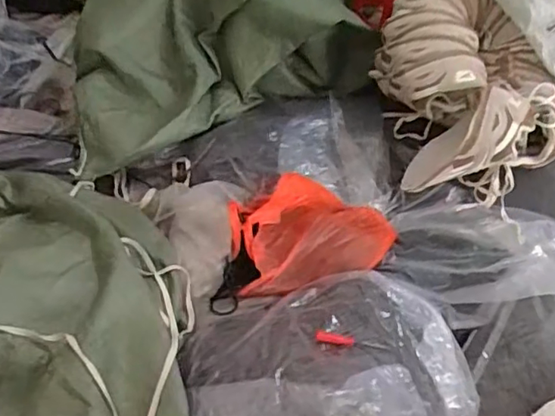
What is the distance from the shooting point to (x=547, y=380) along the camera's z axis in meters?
0.802

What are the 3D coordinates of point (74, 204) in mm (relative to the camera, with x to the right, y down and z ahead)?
(-311, -5, 880)

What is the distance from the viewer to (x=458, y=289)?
0.918 meters

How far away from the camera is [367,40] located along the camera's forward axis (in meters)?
1.138

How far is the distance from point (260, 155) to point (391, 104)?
0.991 ft

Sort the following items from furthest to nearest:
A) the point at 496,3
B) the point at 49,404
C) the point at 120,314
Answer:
the point at 496,3, the point at 120,314, the point at 49,404

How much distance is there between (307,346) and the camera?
743 millimetres

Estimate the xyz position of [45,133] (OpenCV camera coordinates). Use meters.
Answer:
(-0.444, -0.143, 1.095)

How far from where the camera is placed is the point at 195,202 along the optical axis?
0.936 meters

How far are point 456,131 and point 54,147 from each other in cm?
75.1

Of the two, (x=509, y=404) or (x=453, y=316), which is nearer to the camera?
(x=509, y=404)

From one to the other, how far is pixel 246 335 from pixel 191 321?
0.105 metres

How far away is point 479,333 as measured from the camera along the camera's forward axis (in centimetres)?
85.7

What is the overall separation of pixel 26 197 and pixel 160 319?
1.165ft

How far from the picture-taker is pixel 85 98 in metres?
1.101

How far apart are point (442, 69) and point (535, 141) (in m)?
0.219

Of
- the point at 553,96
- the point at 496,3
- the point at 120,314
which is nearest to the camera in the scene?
the point at 120,314

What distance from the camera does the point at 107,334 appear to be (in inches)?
27.19

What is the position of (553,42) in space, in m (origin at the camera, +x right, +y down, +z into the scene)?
(0.471, -0.282, 0.984)

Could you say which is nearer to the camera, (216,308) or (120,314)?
(120,314)

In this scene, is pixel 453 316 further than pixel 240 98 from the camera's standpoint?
No

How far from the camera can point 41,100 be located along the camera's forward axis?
134.9 cm

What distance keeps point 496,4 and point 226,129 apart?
0.587 metres
